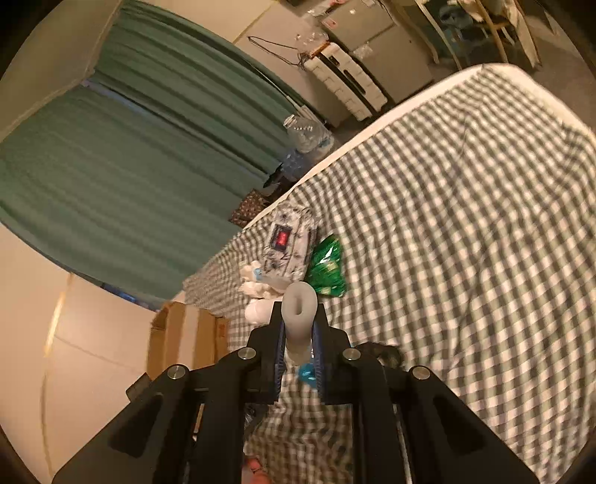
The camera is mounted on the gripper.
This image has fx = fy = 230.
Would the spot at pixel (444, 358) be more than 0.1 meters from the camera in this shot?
Yes.
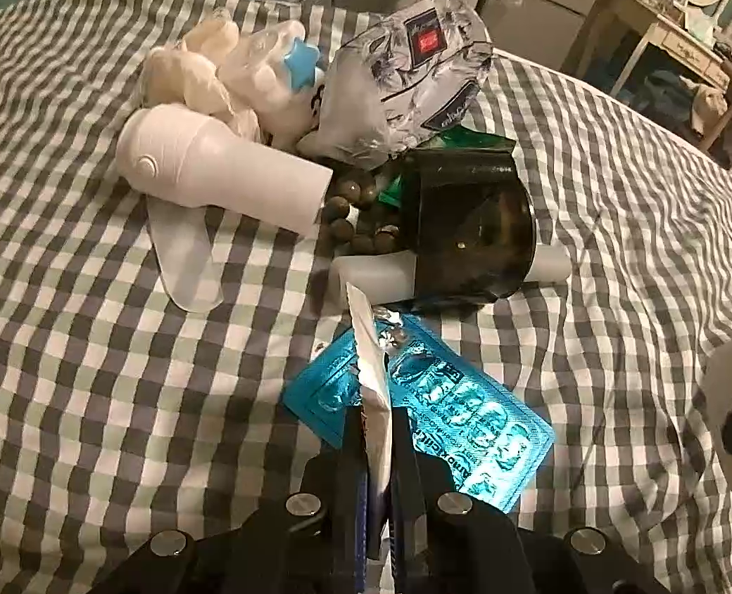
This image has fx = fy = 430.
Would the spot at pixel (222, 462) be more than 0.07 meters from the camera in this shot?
Yes.
